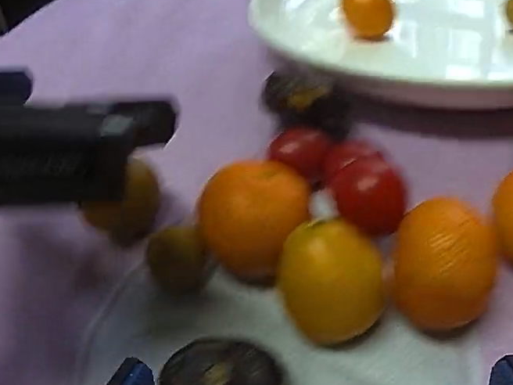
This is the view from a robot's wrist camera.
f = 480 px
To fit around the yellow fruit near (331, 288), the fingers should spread 1.4 in.
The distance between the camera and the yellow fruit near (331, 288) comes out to 6.0 in.
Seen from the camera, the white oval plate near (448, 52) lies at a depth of 11.1 in.
